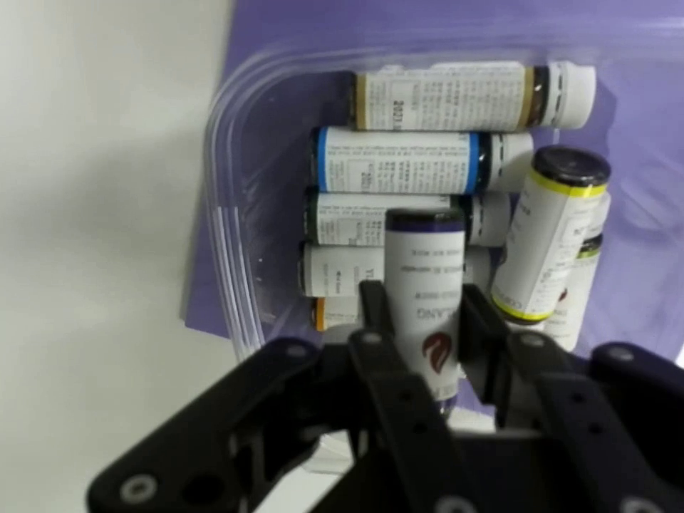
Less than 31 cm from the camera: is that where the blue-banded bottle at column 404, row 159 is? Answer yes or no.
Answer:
yes
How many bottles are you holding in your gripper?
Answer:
Just one
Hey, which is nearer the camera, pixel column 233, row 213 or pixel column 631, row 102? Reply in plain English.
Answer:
I'd say pixel column 631, row 102.
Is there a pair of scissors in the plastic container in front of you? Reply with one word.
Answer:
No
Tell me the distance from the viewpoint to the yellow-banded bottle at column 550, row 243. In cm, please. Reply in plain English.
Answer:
17.5 cm.
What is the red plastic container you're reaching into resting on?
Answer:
A purple surface, but the container is clear
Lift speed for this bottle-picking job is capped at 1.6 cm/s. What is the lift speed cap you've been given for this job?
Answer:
My lift speed is capped at 1.6 cm/s.
